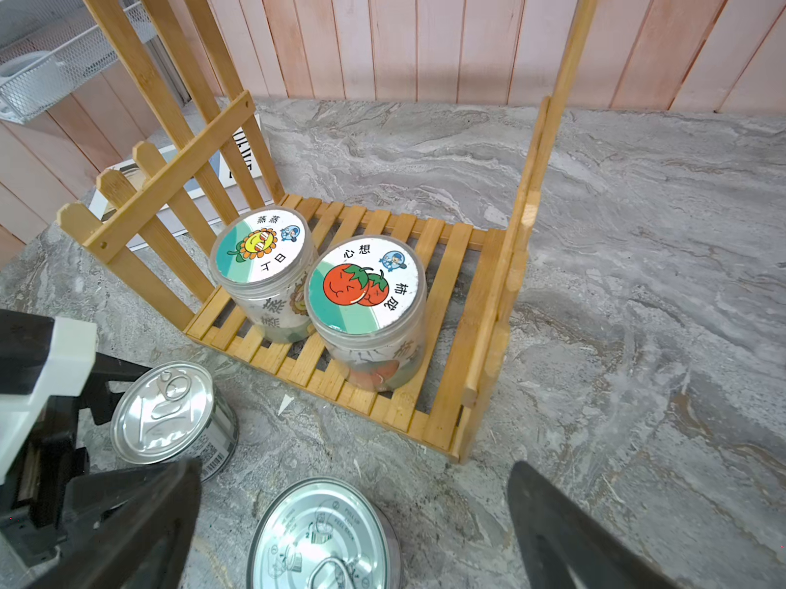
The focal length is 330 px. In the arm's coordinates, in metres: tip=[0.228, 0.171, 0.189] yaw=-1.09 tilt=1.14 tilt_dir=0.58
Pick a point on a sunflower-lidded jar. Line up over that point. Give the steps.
Sunflower-lidded jar: at (265, 248)
Going straight down, the gripper lands at: (407, 531)
Error right in the image ≈ -0.086 m
Error up in the image ≈ 0.166 m
Image right, in the arm's axes = (cos(yaw), sin(yaw)) = (cos(-1.09), sin(-1.09)) = (0.462, -0.887)
Image up, in the arm's axes = (-sin(yaw), cos(yaw)) = (0.887, 0.462)
Move = error right × image right + error up × image up = -0.086 × (0.462, -0.887) + 0.166 × (0.887, 0.462) = (0.108, 0.153) m
Goal = tip + move = (0.228, 0.171) + (0.108, 0.153) = (0.336, 0.324) m
Length of the move = √(0.108² + 0.153²) = 0.187 m
Lined up already (within 0.02 m)? 0.187 ≥ 0.02, so no
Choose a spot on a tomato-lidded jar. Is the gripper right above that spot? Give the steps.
Tomato-lidded jar: at (366, 283)
Going straight down, the gripper lands at: (407, 531)
Error right in the image ≈ -0.006 m
Error up in the image ≈ 0.123 m
Image right, in the arm's axes = (cos(yaw), sin(yaw)) = (cos(-1.09), sin(-1.09)) = (0.462, -0.887)
Image up, in the arm's axes = (-sin(yaw), cos(yaw)) = (0.887, 0.462)
Move = error right × image right + error up × image up = -0.006 × (0.462, -0.887) + 0.123 × (0.887, 0.462) = (0.106, 0.062) m
Goal = tip + move = (0.228, 0.171) + (0.106, 0.062) = (0.334, 0.233) m
Length of the move = √(0.106² + 0.062²) = 0.123 m
Lined up (within 0.02 m)? 0.123 ≥ 0.02, so no
